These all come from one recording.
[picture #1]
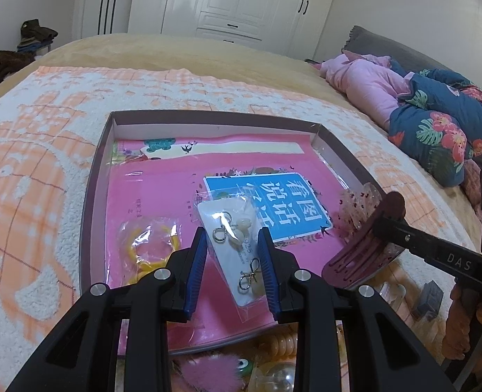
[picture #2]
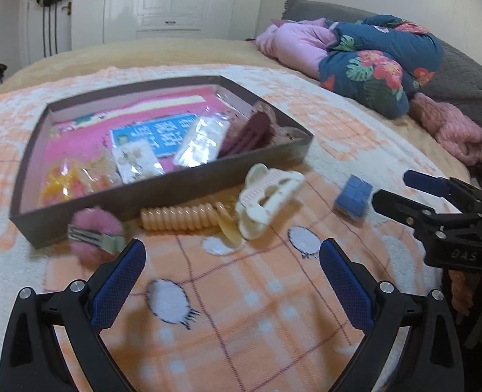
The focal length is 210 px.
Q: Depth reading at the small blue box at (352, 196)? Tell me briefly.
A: About 18 cm.
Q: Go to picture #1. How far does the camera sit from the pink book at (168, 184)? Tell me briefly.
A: 19 cm from the camera.
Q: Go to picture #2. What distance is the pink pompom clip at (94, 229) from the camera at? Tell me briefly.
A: I'd say 11 cm.
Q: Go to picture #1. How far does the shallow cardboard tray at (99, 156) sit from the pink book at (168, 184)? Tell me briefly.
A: Somewhere around 7 cm.
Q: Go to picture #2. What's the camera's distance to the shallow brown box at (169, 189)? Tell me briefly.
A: The camera is 16 cm from the shallow brown box at (169, 189).
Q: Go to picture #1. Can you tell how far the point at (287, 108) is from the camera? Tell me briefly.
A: Its depth is about 41 cm.
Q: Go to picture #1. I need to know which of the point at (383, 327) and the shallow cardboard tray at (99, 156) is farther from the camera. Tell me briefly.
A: That would be the shallow cardboard tray at (99, 156).
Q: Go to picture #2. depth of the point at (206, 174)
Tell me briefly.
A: The depth is 17 cm.
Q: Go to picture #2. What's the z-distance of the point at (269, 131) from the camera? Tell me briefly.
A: Roughly 21 cm from the viewpoint.
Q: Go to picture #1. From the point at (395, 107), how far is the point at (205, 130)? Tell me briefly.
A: Somewhere around 75 cm.
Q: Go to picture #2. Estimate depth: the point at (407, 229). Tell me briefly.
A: Its depth is about 19 cm.
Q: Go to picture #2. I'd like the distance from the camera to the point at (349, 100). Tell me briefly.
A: Somewhere near 57 cm.
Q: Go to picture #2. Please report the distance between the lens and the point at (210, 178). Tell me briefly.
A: 17 cm, roughly.
